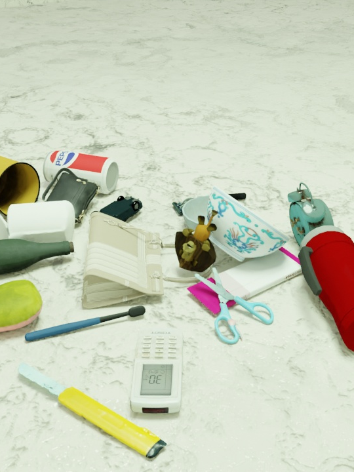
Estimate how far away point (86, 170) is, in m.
1.132
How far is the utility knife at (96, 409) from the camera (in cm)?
70.6
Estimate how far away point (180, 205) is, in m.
1.117
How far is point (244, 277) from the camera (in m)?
0.916
